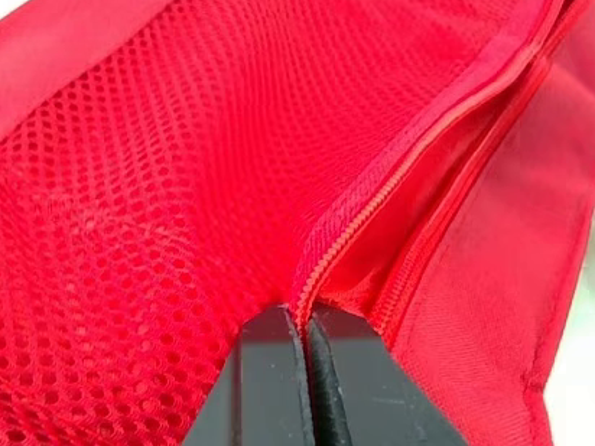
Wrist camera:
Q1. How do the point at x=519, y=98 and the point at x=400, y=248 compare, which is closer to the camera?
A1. point at x=400, y=248

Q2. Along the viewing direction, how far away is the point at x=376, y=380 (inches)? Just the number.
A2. 3

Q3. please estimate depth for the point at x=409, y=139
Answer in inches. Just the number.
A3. 5

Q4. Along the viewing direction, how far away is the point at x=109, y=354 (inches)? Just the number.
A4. 4

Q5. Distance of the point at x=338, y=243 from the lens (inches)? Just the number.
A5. 4

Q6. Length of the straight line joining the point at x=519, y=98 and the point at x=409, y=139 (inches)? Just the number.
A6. 2

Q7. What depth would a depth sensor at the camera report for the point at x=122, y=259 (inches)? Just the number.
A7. 4

